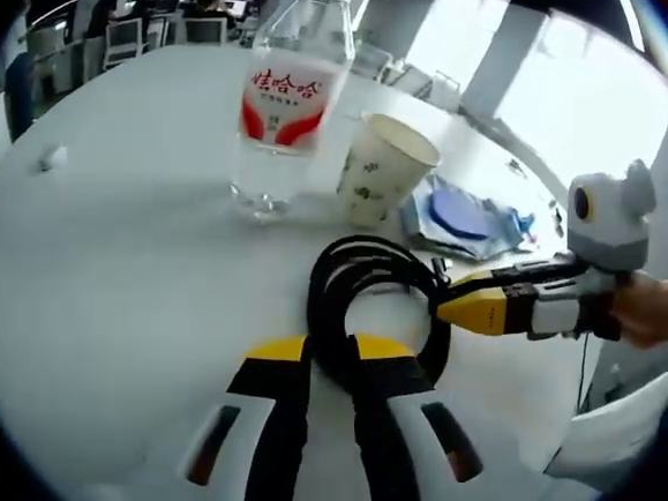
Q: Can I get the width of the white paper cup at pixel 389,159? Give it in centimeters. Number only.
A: 5.5
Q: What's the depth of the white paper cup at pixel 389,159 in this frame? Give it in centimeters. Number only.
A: 14.9
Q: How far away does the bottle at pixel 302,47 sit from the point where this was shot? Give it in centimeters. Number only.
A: 9.3
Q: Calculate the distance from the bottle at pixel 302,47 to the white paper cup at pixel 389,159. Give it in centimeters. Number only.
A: 8.8
